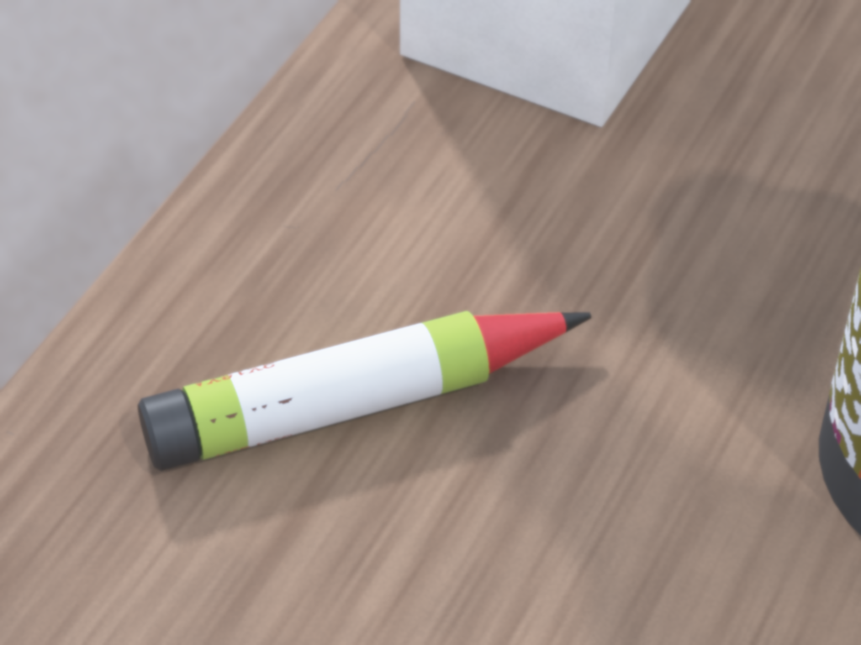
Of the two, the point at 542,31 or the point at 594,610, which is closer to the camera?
the point at 594,610

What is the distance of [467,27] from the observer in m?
0.478

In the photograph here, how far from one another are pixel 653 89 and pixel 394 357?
119 millimetres

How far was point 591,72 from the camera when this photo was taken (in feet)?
1.538

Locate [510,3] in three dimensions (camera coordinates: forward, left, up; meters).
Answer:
(0.466, -0.019, 0.075)

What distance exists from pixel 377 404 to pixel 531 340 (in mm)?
36

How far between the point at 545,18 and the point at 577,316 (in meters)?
0.079

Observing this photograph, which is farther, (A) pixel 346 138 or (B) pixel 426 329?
(A) pixel 346 138

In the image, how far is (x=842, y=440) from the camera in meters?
0.395

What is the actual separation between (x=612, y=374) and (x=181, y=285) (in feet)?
0.324

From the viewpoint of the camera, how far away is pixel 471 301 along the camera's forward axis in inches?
17.42

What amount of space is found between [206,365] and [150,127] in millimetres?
796

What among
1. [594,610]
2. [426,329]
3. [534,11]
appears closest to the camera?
[594,610]

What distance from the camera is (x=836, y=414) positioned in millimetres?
397

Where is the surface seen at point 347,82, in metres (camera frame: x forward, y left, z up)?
(0.490, 0.020, 0.059)

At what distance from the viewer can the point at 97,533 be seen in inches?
15.73

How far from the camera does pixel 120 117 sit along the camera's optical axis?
3.830ft

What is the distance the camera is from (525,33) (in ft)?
1.543

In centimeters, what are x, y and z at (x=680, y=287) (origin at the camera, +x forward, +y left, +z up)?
(44.6, -5.6, 0.8)

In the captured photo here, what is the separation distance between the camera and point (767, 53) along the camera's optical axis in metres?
0.499

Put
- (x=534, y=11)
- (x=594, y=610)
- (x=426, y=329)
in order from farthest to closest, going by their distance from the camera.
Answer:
(x=534, y=11) > (x=426, y=329) > (x=594, y=610)

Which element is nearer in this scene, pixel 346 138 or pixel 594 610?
pixel 594 610
